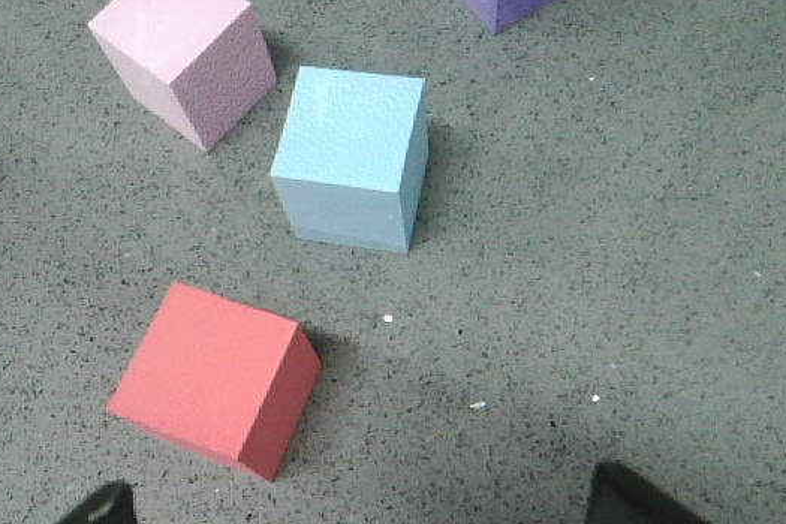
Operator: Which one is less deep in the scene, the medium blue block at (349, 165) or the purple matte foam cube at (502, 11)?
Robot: The medium blue block is the nearer one.
